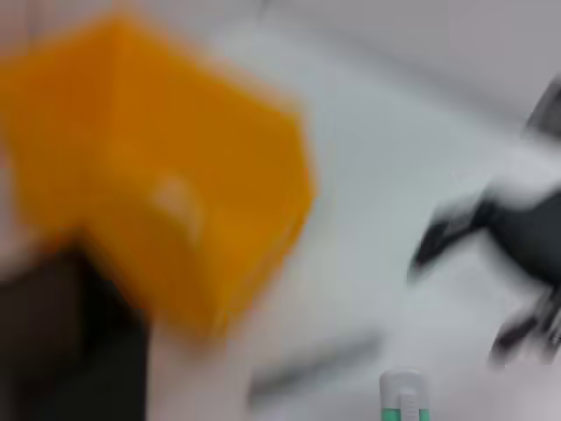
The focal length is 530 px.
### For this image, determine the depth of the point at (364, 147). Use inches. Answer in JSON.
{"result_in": 22.5}

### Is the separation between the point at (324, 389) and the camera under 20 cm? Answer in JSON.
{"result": false}

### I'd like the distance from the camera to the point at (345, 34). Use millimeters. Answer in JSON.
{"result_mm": 729}

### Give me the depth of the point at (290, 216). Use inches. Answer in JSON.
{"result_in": 15.6}

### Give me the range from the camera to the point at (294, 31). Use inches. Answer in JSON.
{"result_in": 28.0}

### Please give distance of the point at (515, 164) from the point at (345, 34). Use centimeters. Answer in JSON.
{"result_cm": 28.6}

